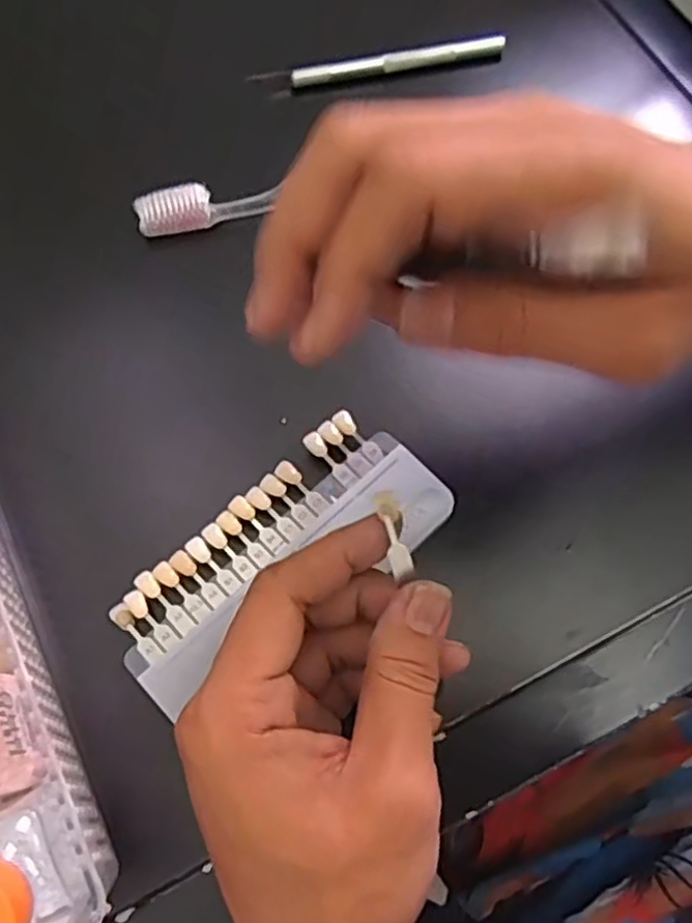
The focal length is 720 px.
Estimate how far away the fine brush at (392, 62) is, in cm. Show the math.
Edges: (246, 81), (506, 40)
Physical size across the line of sight ~ 14.4 cm
Size in the image = sqrt((506 - 246)**2 + (81 - 40)**2) = 263 px
Depth = focal length * physical size / size in the image = 720 * 14.4 / 263 = 39.4 cm
